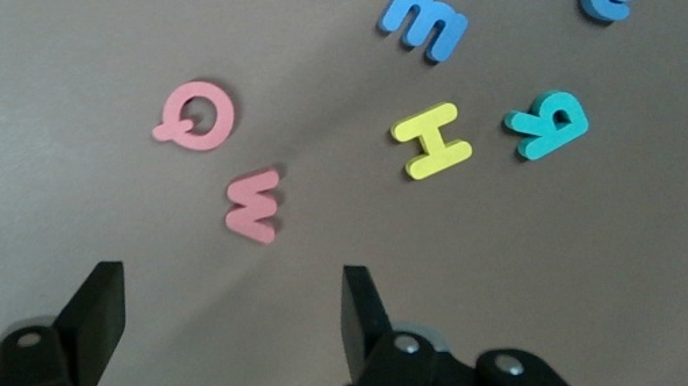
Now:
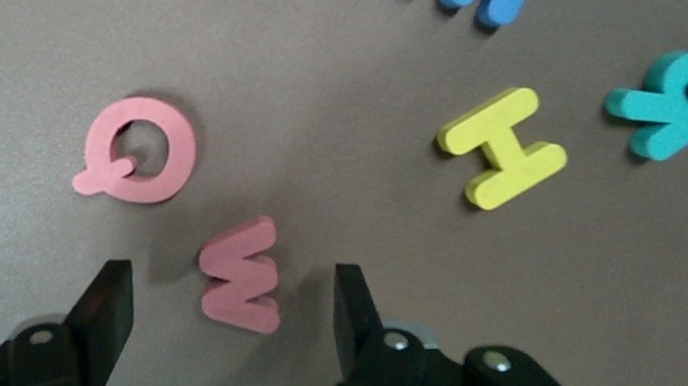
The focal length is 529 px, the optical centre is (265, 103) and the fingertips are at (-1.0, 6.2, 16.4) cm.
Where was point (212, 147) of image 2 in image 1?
[244, 119]
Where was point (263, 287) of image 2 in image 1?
[267, 213]
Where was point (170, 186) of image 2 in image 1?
[215, 141]
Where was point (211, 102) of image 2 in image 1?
[247, 90]
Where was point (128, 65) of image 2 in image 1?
[195, 59]
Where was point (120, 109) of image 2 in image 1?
[188, 88]
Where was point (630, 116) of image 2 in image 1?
[516, 129]
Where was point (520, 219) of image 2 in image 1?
[437, 188]
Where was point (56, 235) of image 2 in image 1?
[136, 165]
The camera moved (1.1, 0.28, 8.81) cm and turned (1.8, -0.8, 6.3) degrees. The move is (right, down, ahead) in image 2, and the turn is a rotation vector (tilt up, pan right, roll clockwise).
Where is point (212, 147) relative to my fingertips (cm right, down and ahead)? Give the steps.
Match in image 1: (244, 119)
Lens distortion: small
Without the rotation = (244, 119) rotated by (-1.8, 0.8, -6.3) degrees = (254, 137)
Disparity in x = 254 - 212 = 42 px
Pixels from centre = 254 - 265 = -11 px
Depth = (focal length * move right - pixels from centre * move ahead) / disparity = (529 * 1.1 - (-11) * 8.81) / 42 = (581.9 - (-96.91)) / 42 = 678.81 / 42 = 16.2 cm
Right of the camera = (x - centre x) * depth / focal length = (212 - 265) * 16.2 / 529 = -1.6 cm
Down from the camera = (y - centre y) * depth / focal length = (147 - 103) * 16.2 / 529 = 1.3 cm
From the fingertips = (right, down, depth) - fingertips = (-1.6, 1.3, 16.2) - (-1.0, 6.2, 16.4) = (-0.6, -4.9, -0.2) cm
If I closed now, would that point be between the fingertips? no
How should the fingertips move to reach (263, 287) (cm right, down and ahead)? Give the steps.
Match in image 1: (267, 213)
Lens distortion: small
Without the rotation = (267, 213) rotated by (-1.8, 0.8, -6.3) degrees = (287, 229)
Disparity in y = 229 - 287 = -58 px
Pixels from centre = 229 - 103 = 126 px
Depth = (focal length * move down - pixels from centre * move ahead) / disparity = (529 * 0.28 - 126 * 8.81) / (-58) = (148.12 - 1110.06) / (-58) = -961.94 / (-58) = 16.6 cm
Right of the camera = (x - centre x) * depth / focal length = (263 - 265) * 16.6 / 529 = -0.1 cm
Down from the camera = (y - centre y) * depth / focal length = (287 - 103) * 16.6 / 529 = 5.8 cm
From the fingertips = (right, down, depth) - fingertips = (-0.1, 5.8, 16.6) - (-1.0, 6.2, 16.4) = (0.9, -0.4, 0.2) cm
If I closed now, would that point be between the fingertips? yes
